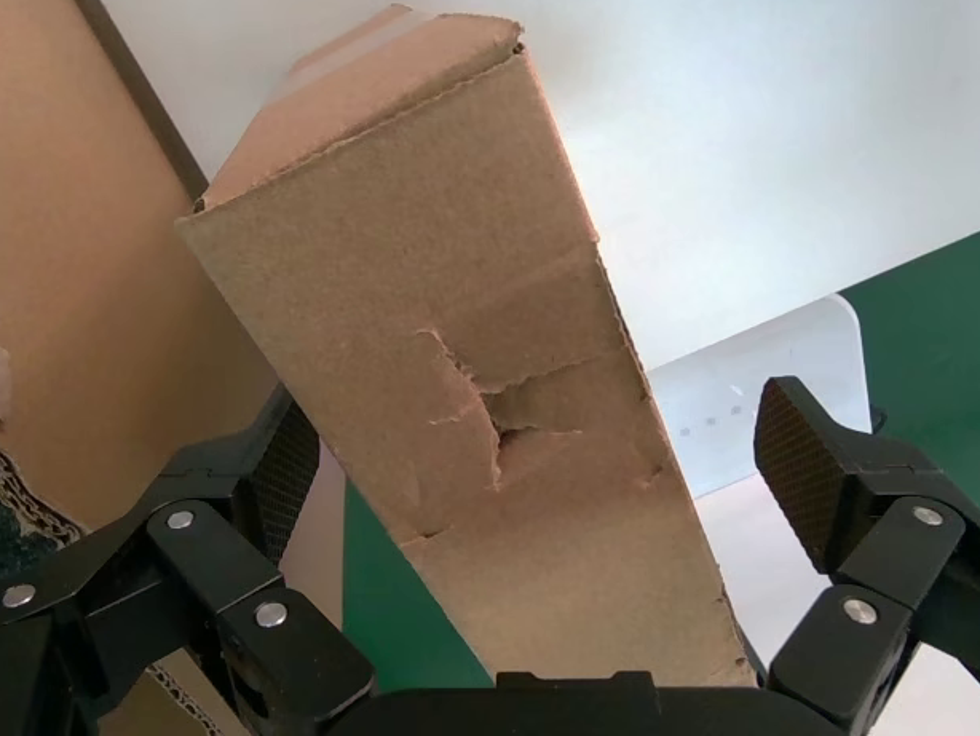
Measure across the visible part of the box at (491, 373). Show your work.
True span ~ 5.1 cm
Endpoints: (323, 436), (622, 326)
Span in pixels = sqrt((622 - 323)**2 + (436 - 326)**2) = 319 px
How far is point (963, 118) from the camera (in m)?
0.370
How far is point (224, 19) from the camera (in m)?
0.293
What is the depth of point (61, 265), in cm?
19.5
